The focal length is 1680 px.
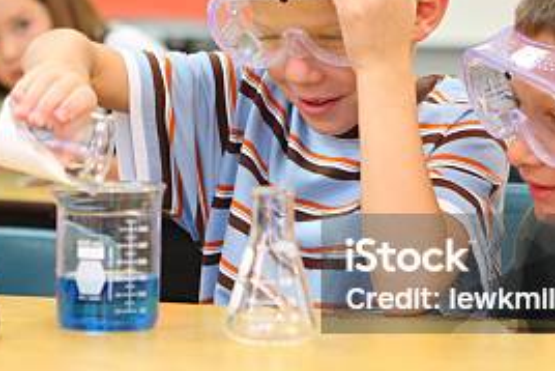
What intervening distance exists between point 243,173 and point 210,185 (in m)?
0.09

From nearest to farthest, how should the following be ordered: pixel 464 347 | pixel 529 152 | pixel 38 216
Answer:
1. pixel 464 347
2. pixel 529 152
3. pixel 38 216

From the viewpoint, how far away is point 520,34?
2019 mm

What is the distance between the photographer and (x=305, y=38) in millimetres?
2020

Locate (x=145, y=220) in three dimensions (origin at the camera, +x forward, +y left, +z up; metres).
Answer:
(1.72, 0.13, -0.04)

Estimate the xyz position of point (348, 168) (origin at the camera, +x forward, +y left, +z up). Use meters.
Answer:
(2.11, -0.09, 0.02)

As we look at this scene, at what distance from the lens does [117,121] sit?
222 centimetres

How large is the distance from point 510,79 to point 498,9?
4149 mm

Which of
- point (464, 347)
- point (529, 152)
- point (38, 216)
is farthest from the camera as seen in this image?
point (38, 216)

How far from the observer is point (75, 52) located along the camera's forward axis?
2060 millimetres

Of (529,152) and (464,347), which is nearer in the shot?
(464,347)

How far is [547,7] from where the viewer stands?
2.09m

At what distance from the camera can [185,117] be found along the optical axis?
2.22m

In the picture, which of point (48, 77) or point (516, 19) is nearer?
point (48, 77)

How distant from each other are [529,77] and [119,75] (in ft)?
1.85

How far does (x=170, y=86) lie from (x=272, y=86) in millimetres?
135

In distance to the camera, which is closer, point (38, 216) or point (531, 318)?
point (531, 318)

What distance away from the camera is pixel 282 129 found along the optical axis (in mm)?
2185

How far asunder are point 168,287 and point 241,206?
1.87ft

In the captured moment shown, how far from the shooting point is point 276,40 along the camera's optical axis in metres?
2.04

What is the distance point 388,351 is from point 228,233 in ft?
1.85

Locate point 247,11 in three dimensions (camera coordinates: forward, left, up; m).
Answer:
(2.03, 0.04, 0.21)

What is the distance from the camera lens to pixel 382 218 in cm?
177
